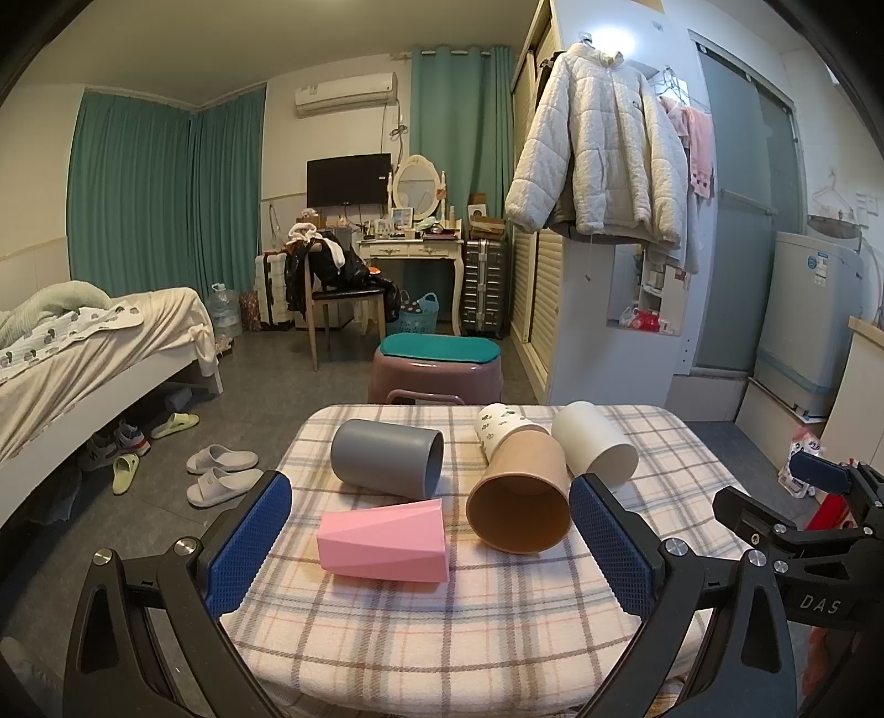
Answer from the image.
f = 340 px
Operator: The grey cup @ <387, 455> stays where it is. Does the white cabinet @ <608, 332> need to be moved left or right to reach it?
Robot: Left
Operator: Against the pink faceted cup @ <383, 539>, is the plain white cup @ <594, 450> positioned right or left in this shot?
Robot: Right
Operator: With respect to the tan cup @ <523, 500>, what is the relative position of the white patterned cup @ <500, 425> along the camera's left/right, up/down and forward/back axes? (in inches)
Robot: 1 inch to the left / 3 inches up / 1 inch forward
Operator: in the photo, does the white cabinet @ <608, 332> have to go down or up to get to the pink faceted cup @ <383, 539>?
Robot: Down
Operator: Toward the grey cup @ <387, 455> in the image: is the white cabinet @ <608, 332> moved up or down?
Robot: Down
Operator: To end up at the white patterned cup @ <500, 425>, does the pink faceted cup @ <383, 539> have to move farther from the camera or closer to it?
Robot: Farther
